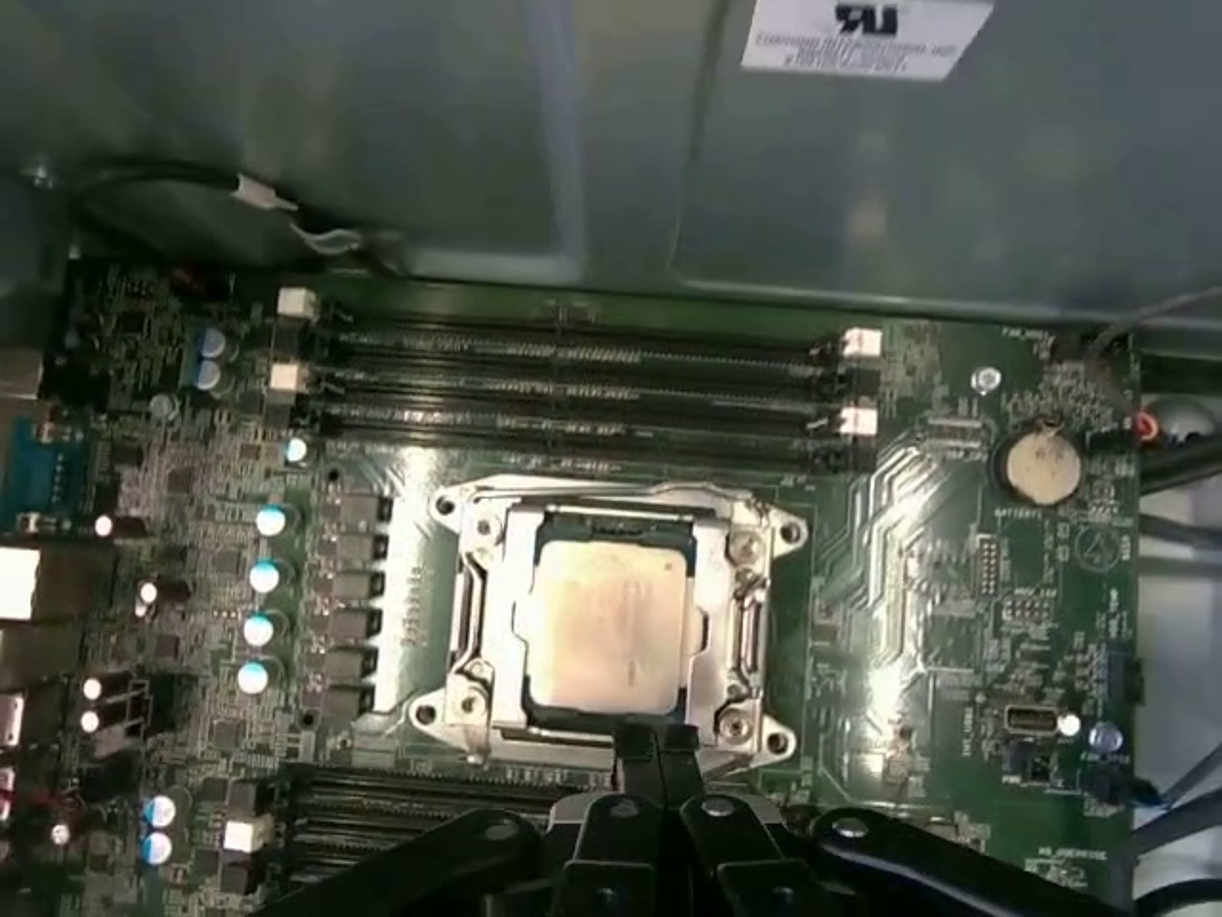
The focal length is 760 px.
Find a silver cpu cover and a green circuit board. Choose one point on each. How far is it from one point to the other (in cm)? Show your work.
Silver cpu cover: at (613, 600), depth ≈ 19.7 cm
Green circuit board: at (944, 602), depth ≈ 20.4 cm
Gap across the image ≈ 8.9 cm
Depth gap = 20.4 - 19.7 = 0.7 cm
Total distance = √(gap across the image² + depth gap²) = √(8.9² + 0.7²) = 8.9 cm
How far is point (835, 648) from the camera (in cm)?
20.3
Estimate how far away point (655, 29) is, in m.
0.105
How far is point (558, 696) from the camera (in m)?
0.195
